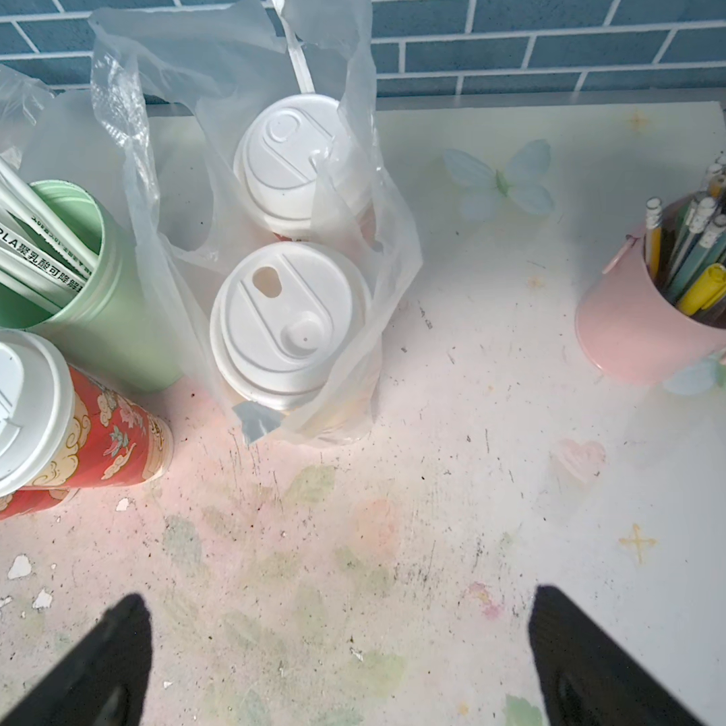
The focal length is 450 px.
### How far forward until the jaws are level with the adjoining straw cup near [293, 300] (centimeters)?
Approximately 16.4 cm.

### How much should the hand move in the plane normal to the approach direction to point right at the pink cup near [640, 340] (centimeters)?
Move the gripper 22.2 cm to the right and 5.2 cm down.

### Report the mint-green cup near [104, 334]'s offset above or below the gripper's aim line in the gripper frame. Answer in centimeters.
Go 4.7 cm down.

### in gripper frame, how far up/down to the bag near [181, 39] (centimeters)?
The up/down offset of the bag near [181, 39] from the tool axis, in the end effector's frame, is 11.4 cm up.

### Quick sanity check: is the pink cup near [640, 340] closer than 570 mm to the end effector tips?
Yes

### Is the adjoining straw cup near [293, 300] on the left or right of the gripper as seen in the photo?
Left for the adjoining straw cup near [293, 300].

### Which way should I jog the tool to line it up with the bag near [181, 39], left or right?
Hmm, left.

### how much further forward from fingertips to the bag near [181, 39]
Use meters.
0.178 m or so.

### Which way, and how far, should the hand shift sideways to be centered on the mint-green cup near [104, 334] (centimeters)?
16.3 cm to the left, approximately.

